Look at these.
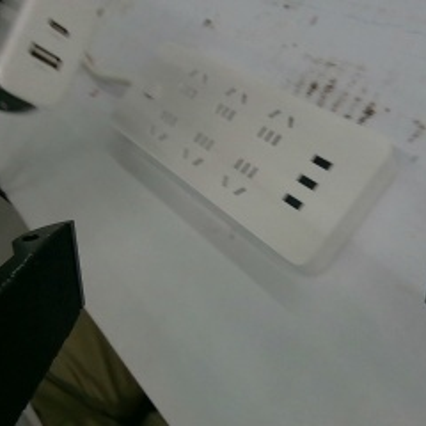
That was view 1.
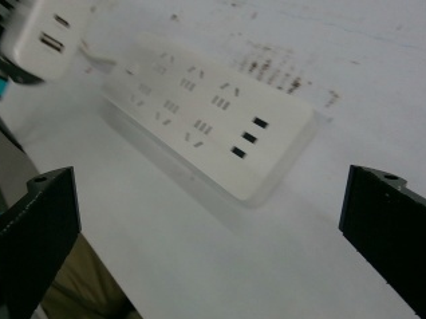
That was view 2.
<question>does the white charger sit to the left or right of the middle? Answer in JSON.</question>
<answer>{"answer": "left"}</answer>
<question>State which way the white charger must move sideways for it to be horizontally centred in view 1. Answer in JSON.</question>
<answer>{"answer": "right"}</answer>
